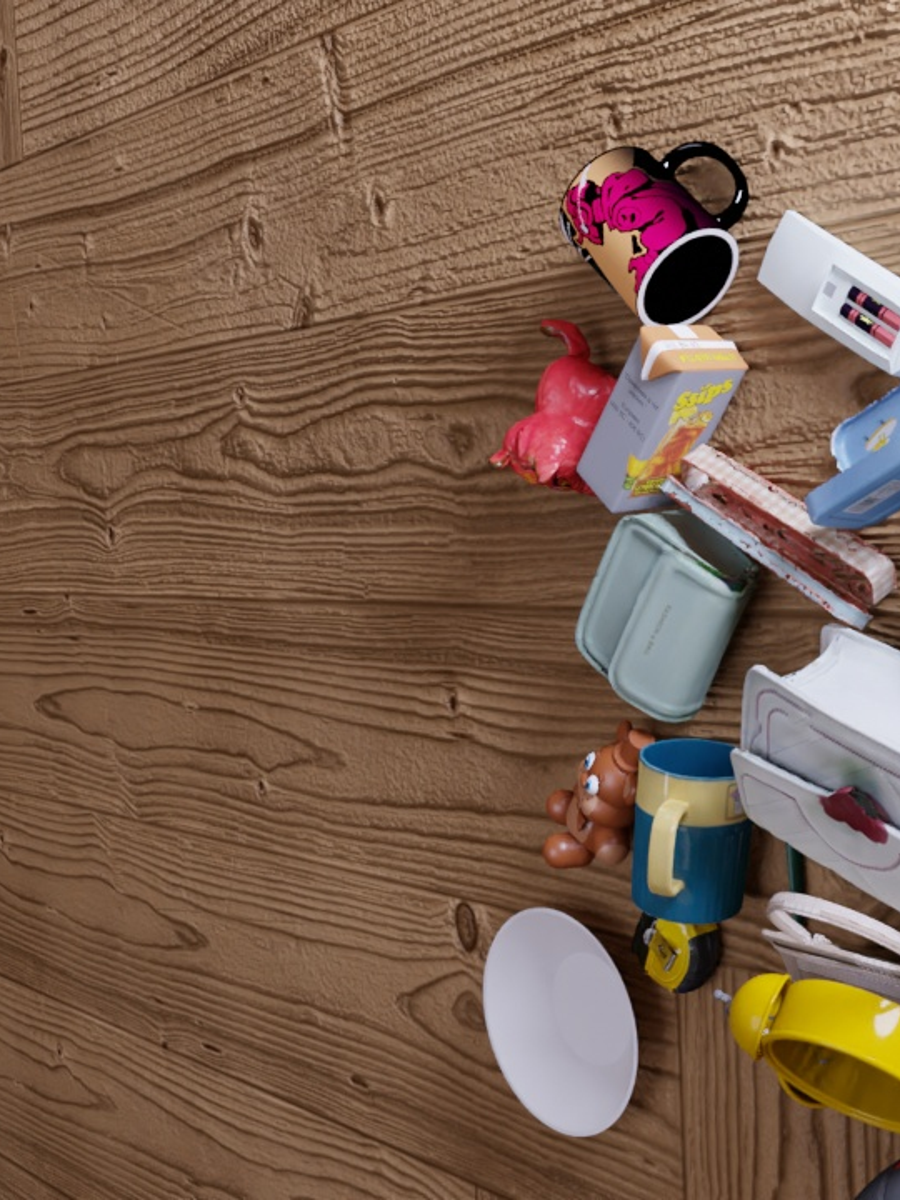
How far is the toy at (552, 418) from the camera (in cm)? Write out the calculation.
Edge pixels: (582, 332), (527, 482)
Physical size: about 11.4 cm
Size in pixels = sqrt((582 - 527)^2 + (482 - 332)^2) = 160 px
Focal length: about 1530 px
Depth = focal length * physical size / size in pixels = 1530 * 11.4 / 160 = 109.0 cm
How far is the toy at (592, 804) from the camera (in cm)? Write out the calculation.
Edge pixels: (620, 722), (585, 867)
Physical size: about 10.7 cm
Size in pixels = sqrt((620 - 585)^2 + (867 - 722)^2) = 149 px
Depth = focal length * physical size / size in pixels = 1530 * 10.7 / 149 = 109.9 cm
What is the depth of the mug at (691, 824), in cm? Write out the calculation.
Edge pixels: (699, 738), (682, 923)
Physical size: about 12.5 cm
Size in pixels = sqrt((699 - 682)^2 + (923 - 738)^2) = 186 px
Depth = focal length * physical size / size in pixels = 1530 * 12.5 / 186 = 102.8 cm
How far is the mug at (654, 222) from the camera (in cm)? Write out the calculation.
Edge pixels: (560, 206), (746, 206)
Physical size: about 12.6 cm
Size in pixels = 746 - 560 = 186 px
Depth = focal length * physical size / size in pixels = 1530 * 12.6 / 186 = 103.6 cm
